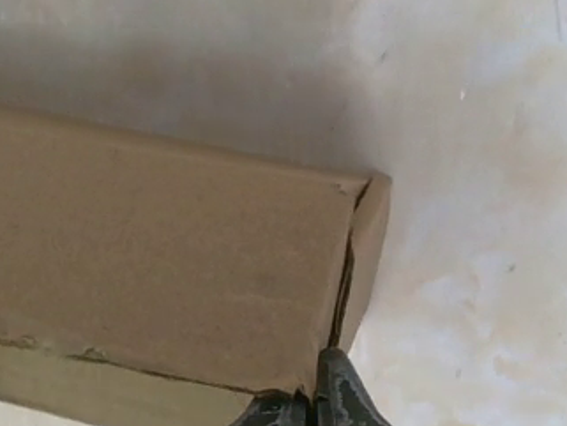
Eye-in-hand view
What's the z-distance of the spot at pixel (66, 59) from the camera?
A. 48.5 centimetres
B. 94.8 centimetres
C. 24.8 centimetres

C

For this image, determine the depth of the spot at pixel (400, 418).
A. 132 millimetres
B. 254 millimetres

B

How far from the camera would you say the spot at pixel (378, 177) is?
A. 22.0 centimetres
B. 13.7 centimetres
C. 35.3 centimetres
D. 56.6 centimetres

A

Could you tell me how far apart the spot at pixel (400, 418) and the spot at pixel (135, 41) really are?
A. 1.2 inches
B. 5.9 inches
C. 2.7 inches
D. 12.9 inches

B

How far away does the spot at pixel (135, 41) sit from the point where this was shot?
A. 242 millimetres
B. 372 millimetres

A

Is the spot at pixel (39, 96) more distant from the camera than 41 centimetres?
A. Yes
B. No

B

